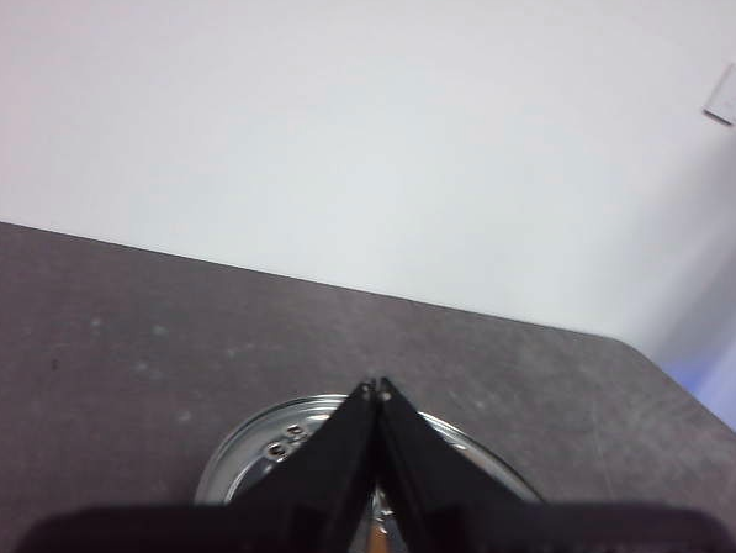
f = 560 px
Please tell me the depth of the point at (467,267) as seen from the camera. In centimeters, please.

100.5

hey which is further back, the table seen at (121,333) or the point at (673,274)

point at (673,274)

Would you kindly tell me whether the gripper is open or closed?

It looks closed.

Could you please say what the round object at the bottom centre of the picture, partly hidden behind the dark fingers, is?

A shiny metal plate or tray.

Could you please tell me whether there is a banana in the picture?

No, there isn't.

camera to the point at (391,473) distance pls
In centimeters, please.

9.8

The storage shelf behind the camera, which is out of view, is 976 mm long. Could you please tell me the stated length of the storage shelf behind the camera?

The storage shelf is stated to be 976 mm long.

